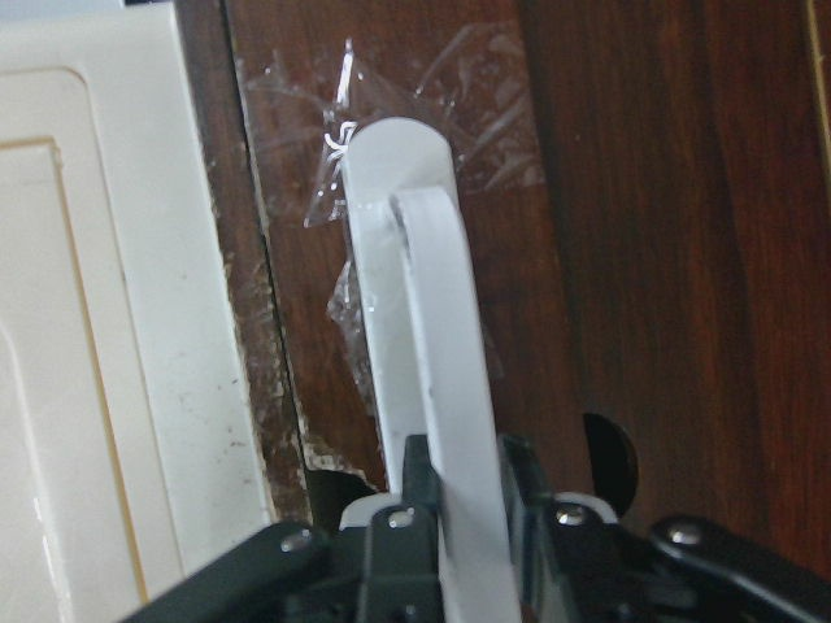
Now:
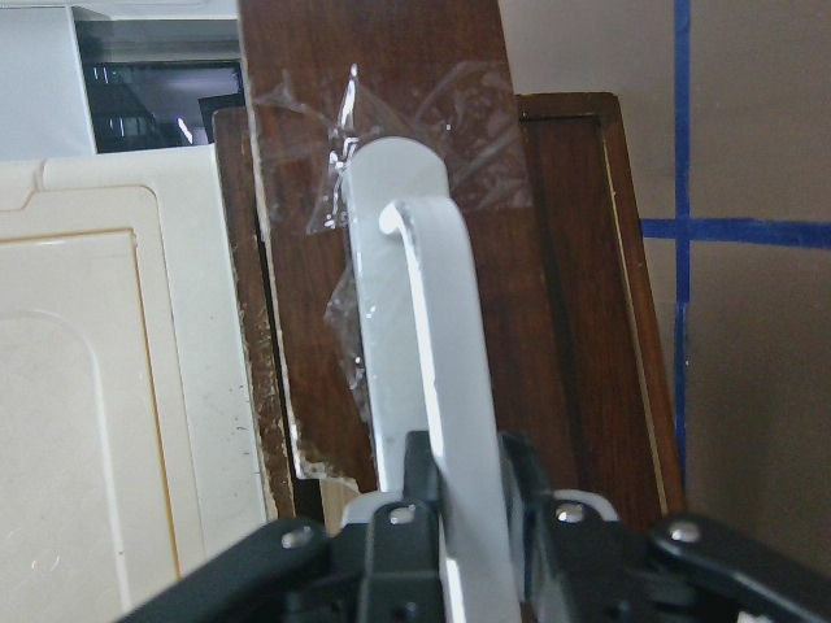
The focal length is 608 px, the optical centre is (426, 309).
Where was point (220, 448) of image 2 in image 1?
[207, 475]
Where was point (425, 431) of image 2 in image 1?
moved
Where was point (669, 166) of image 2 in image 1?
out of view
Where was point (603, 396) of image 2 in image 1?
[797, 386]
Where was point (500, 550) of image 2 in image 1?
moved
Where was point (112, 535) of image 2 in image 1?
[57, 601]
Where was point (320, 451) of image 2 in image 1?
moved
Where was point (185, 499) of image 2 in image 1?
[159, 549]
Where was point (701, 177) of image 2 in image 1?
out of view
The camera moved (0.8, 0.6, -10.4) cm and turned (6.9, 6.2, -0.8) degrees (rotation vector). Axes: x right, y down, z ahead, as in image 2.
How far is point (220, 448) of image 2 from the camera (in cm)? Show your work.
In image 1: (207, 475)
Lens distortion: small
Corrected for the turn = (207, 475) rotated by (-6.9, -6.2, 0.8) degrees = (115, 563)
Disparity in y = 563 − 448 = 115 px
Pixels from centre = 563 − 309 = 254 px
Depth = (focal length × move down − pixels from centre × move ahead) / disparity = (608 × 0.6 − 254 × (-10.4)) / 115 = (364.8 − (-2641.6)) / 115 = 3006.4 / 115 = 26.1 cm
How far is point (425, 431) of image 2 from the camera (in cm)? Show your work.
In image 1: it moved, so can't triangulate
Depth ≈ 15.2 cm
